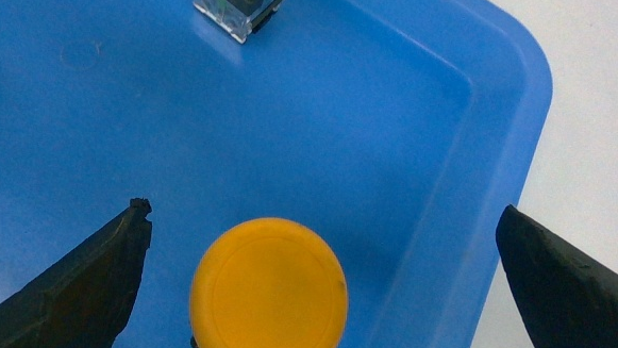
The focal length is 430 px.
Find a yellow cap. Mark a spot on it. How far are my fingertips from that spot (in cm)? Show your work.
Where the fingertips would meet: at (322, 223), depth ~ 10.1 cm
Yellow cap: at (269, 292), depth ~ 9.9 cm
Ahead = object depth - fingertip depth = 9.9 - 10.1 = -0.2 cm
Right of the fingertips ~ -1.2 cm
Down from the fingertips ~ 1.6 cm
Distance = sqrt(ahead**2 + right**2 + down**2) = sqrt((-0.2)**2 + (-1.2)**2 + 1.6**2) = 2.0 cm
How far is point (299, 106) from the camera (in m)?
0.20
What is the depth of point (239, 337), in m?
0.10
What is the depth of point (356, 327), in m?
0.17
